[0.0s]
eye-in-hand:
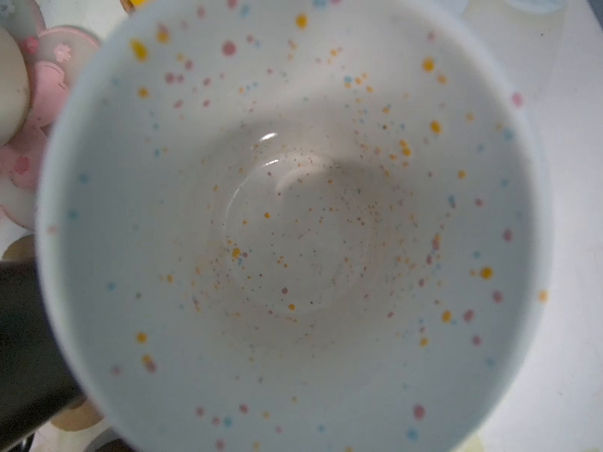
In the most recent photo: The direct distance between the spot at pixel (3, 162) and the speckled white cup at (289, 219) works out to 19.3 centimeters.
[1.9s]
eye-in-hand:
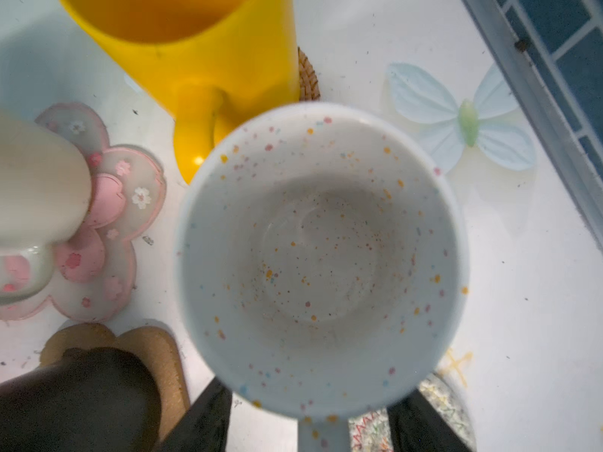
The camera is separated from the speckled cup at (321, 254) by 17.1 centimeters.
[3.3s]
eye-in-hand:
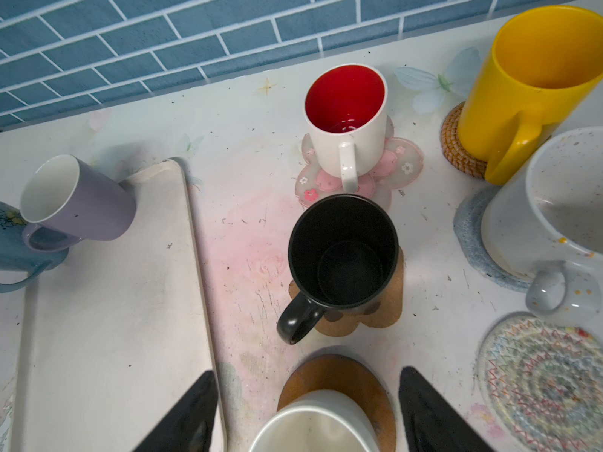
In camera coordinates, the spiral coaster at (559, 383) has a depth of 20.5 centimeters.
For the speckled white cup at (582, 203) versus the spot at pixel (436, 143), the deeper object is the spot at pixel (436, 143).
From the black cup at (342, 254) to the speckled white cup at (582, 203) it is 21.5 centimeters.
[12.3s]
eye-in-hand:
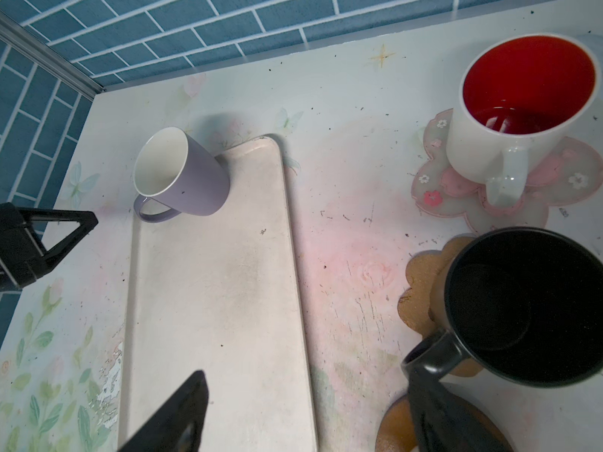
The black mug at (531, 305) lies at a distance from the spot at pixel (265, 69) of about 45.3 centimeters.
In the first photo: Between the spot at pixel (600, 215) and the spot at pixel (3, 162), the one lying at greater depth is the spot at pixel (3, 162).
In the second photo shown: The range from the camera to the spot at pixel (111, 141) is 19.4 centimeters.
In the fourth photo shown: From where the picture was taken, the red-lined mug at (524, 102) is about 24.0 centimeters away.
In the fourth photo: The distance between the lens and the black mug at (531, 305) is 20.8 centimeters.
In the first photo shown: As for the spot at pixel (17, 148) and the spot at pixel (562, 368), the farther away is the spot at pixel (17, 148).
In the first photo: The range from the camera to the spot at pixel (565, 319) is 13.7 centimeters.
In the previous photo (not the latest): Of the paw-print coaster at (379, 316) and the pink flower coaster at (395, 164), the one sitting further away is the pink flower coaster.
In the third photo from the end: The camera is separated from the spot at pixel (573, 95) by 21.6 centimeters.
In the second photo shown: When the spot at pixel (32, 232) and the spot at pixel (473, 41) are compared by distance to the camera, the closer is the spot at pixel (32, 232).
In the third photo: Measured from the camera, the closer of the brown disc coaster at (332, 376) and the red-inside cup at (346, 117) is the brown disc coaster.
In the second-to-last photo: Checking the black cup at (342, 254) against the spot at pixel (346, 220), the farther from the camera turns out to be the black cup at (342, 254).
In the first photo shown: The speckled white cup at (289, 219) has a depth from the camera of 14.1 centimeters.
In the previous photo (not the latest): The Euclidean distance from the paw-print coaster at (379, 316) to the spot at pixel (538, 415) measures 13.9 centimeters.
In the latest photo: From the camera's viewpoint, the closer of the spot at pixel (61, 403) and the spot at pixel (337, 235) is the spot at pixel (337, 235).
